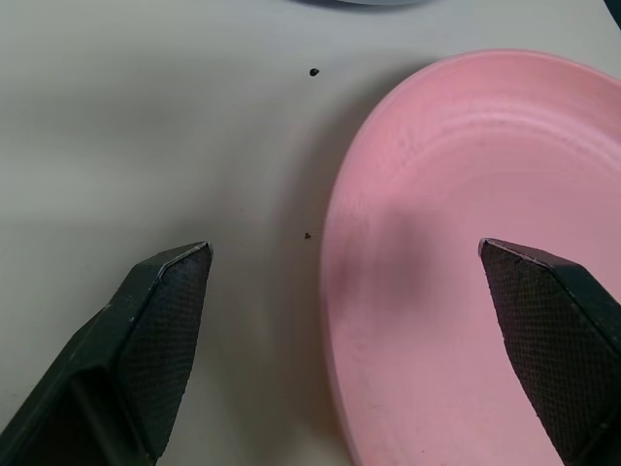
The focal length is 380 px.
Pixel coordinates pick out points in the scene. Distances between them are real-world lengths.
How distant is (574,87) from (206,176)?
0.162m

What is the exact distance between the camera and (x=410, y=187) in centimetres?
14.0

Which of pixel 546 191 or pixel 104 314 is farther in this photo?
pixel 546 191

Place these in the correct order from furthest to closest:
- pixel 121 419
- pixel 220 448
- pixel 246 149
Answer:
pixel 246 149, pixel 220 448, pixel 121 419

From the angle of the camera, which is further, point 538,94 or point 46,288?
point 538,94

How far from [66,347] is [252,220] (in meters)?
0.072

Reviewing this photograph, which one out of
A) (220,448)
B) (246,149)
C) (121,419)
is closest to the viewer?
(121,419)

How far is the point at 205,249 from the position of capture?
0.096 metres

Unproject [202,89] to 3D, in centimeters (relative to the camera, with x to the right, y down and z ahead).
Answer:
(-3.8, -5.2, 13.9)

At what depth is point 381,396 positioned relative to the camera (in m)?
0.113

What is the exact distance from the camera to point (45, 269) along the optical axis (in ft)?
0.344

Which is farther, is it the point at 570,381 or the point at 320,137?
the point at 320,137

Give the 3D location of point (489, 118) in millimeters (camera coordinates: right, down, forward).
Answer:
(77, -48, 160)

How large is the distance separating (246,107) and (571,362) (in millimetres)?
123

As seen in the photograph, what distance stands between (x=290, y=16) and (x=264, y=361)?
0.458 feet

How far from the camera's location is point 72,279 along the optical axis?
10.6 cm

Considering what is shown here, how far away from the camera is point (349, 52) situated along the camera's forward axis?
167mm

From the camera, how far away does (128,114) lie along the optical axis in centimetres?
12.8

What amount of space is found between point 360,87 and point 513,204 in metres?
0.082

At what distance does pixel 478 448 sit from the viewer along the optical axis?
4.69 inches

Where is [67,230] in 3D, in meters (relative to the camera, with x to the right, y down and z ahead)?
(-0.069, -0.001, 0.110)

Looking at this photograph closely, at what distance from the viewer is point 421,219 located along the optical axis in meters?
0.140

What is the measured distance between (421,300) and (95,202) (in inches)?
4.25
